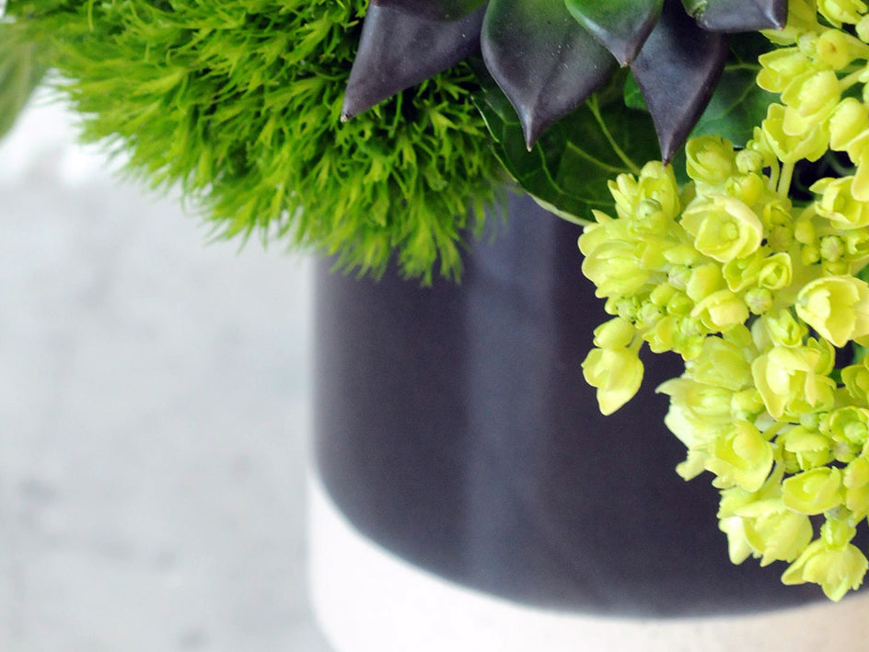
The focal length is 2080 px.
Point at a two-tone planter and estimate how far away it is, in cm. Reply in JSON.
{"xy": [592, 565], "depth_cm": 38.6}
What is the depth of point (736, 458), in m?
0.286
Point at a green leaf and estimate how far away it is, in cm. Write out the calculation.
Position in the image: (572, 152)
Endpoints: (494, 145), (654, 157)
Size in pixels = √((654 − 494)² + (157 − 145)²) = 160 px
Real size ≈ 2.5 cm
Depth = focal length × real size / size in pixels = 2080 × 2.5 / 160 = 32.5 cm
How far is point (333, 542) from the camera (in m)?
0.430
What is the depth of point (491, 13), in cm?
29.4
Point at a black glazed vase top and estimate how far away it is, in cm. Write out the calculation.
Position in the image: (530, 445)
Endpoints: (320, 329), (862, 594)
Size in pixels = √((862 − 320)² + (594 − 329)²) = 603 px
Real size ≈ 11.2 cm
Depth = focal length × real size / size in pixels = 2080 × 11.2 / 603 = 38.6 cm
